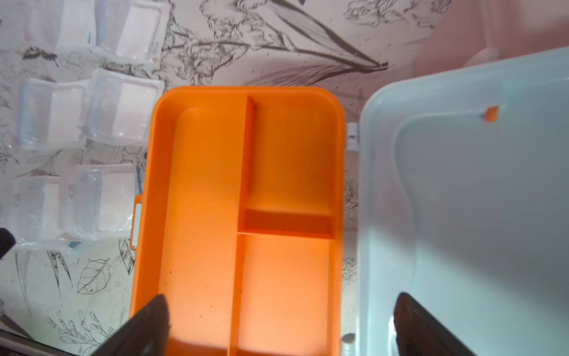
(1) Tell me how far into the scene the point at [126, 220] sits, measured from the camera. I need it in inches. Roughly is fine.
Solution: approximately 13 inches
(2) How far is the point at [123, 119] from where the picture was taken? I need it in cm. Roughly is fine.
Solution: approximately 34 centimetres
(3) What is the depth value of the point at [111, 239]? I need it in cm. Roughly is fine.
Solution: approximately 33 centimetres
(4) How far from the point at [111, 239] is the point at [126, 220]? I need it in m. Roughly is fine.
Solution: approximately 0.04 metres
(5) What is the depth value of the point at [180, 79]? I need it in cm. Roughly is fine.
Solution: approximately 34 centimetres
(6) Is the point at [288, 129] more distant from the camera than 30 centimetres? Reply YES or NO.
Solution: NO
